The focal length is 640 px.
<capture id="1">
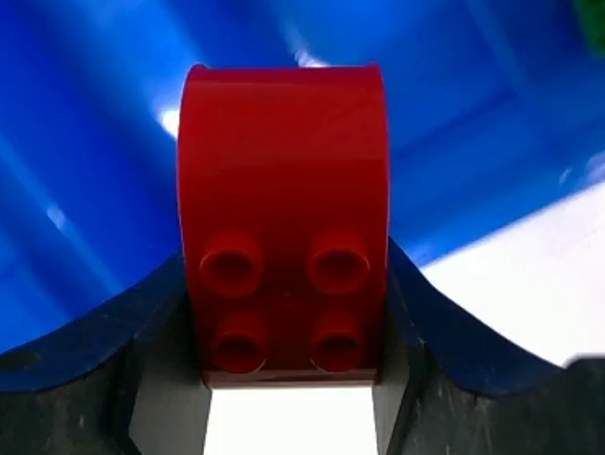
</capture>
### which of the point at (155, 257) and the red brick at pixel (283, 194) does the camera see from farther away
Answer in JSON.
{"estimate": "point at (155, 257)"}

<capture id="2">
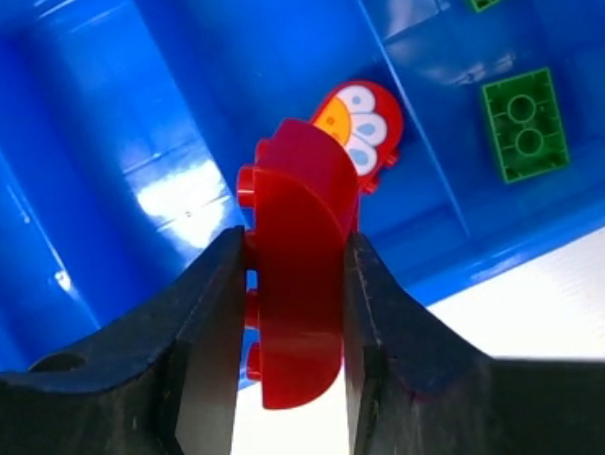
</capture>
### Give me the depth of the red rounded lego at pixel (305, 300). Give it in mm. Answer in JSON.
{"estimate_mm": 143}

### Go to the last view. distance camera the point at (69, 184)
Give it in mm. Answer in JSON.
{"estimate_mm": 317}

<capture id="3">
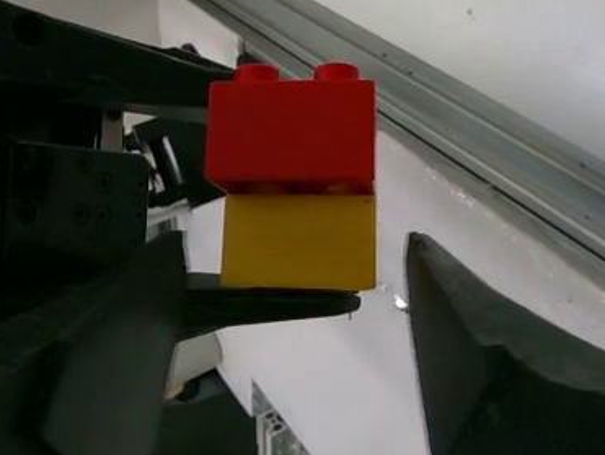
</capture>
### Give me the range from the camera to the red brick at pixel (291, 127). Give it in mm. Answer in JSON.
{"estimate_mm": 120}

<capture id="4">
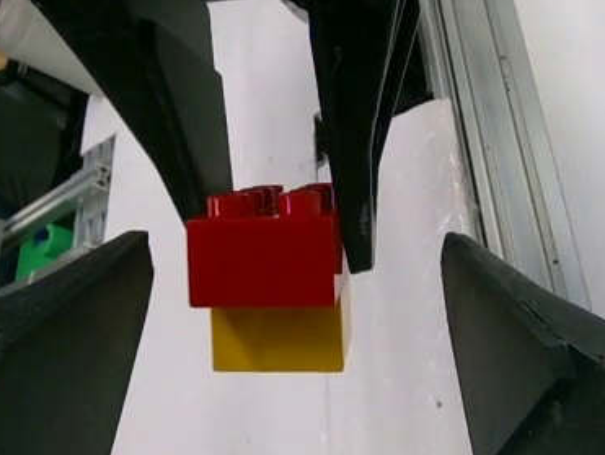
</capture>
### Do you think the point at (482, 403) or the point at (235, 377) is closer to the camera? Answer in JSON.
{"estimate": "point at (482, 403)"}

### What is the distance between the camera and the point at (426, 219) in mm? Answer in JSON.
{"estimate_mm": 493}

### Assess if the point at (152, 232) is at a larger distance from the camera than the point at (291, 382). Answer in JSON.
{"estimate": true}

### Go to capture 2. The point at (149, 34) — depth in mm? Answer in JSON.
{"estimate_mm": 255}

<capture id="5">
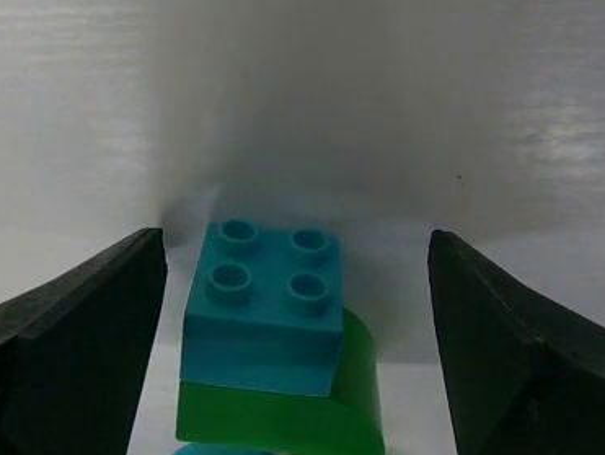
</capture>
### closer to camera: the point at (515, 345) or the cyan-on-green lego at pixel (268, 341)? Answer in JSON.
{"estimate": "point at (515, 345)"}

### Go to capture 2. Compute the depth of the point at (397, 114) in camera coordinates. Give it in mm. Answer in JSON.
{"estimate_mm": 283}

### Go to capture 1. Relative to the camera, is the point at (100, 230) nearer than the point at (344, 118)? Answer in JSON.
{"estimate": false}

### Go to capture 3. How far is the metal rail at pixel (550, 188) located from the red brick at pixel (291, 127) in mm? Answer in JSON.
{"estimate_mm": 300}

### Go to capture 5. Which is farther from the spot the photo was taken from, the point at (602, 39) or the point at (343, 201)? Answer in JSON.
{"estimate": "point at (343, 201)"}

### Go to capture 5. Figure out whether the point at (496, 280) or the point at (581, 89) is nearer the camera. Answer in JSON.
{"estimate": "point at (496, 280)"}

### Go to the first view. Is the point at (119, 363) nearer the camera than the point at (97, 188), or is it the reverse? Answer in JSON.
{"estimate": "point at (119, 363)"}

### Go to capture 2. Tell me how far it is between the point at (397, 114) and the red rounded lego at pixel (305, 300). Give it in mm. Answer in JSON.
{"estimate_mm": 161}

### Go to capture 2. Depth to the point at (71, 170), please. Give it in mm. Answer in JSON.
{"estimate_mm": 325}

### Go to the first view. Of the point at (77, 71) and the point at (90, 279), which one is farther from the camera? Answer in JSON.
{"estimate": "point at (90, 279)"}

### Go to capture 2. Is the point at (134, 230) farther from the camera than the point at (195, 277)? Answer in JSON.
{"estimate": true}

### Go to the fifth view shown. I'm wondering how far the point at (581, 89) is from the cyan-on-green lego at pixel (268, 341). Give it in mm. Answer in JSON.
{"estimate_mm": 83}

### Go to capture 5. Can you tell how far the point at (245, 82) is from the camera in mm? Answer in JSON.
{"estimate_mm": 132}

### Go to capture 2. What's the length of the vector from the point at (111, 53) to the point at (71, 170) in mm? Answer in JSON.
{"estimate_mm": 63}

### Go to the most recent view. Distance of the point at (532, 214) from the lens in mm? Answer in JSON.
{"estimate_mm": 148}

